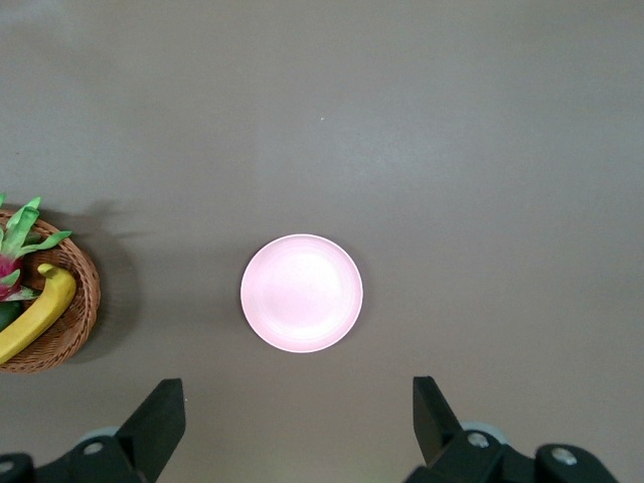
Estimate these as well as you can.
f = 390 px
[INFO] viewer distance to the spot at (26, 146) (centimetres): 60.8
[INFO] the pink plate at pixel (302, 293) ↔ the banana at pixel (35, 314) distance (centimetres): 40.7
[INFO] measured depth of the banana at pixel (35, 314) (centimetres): 58.4
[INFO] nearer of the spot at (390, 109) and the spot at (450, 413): spot at (450, 413)
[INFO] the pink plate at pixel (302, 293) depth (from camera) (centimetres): 64.6
